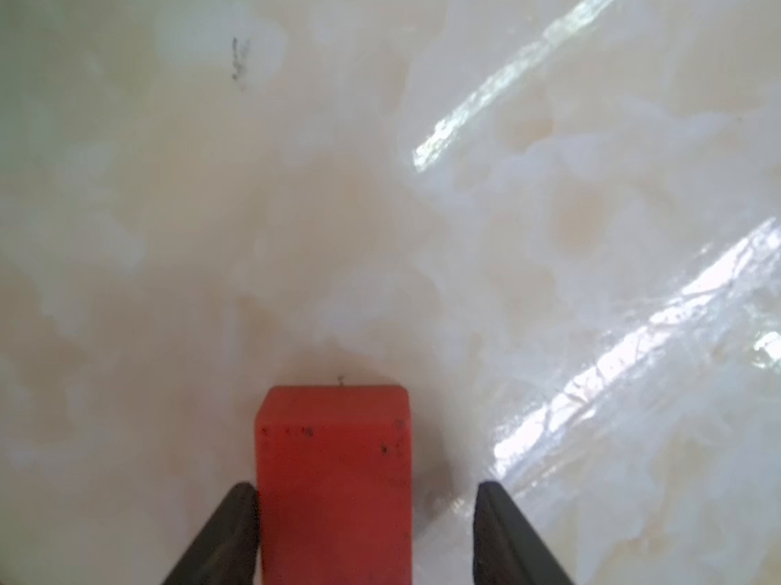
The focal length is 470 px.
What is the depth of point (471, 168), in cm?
9.4
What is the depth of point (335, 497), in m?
0.09
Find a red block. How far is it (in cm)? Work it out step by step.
Location: (333, 434)
Endpoints: (260, 526), (411, 525)
Apparent size = sqrt((411 - 260)**2 + (526 - 525)**2) = 151 px
Real size ~ 2.8 cm
Distance from the camera = focal length * real size / apparent size = 470 * 2.8 / 151 = 8.7 cm
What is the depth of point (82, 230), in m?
0.10
